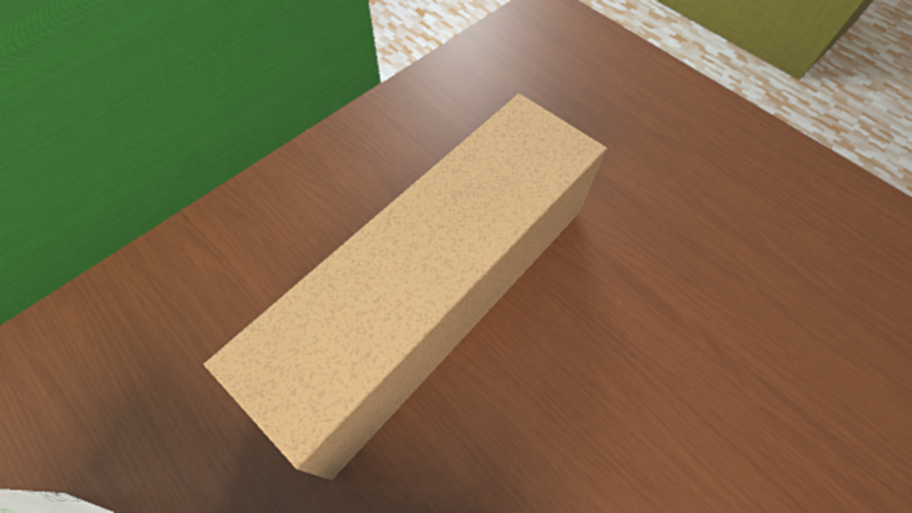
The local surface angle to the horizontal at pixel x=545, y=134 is 0°.
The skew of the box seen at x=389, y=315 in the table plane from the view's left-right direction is 48°.
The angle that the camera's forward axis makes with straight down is 28°.
